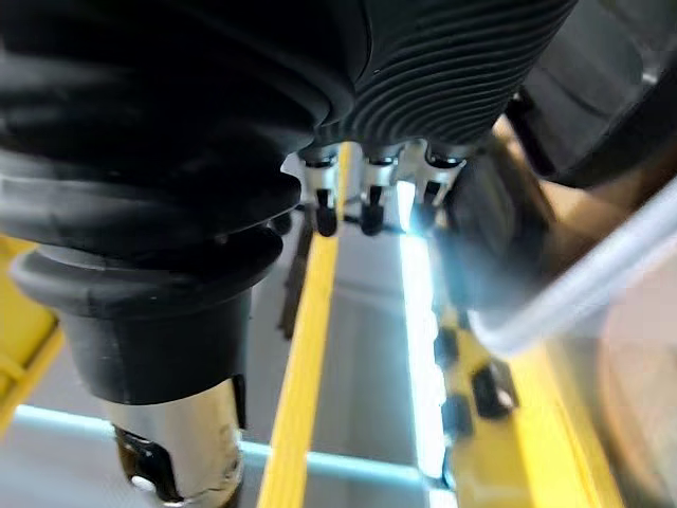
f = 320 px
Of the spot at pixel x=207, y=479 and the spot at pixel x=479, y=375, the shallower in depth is the spot at pixel x=207, y=479.
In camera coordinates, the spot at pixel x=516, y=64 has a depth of 7 cm.
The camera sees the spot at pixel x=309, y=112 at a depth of 7 cm.
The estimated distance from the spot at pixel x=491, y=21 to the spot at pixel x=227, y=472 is 12 cm.
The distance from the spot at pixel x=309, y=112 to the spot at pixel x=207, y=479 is 9 cm.
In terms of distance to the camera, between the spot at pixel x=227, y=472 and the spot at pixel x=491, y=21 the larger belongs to the spot at pixel x=227, y=472.
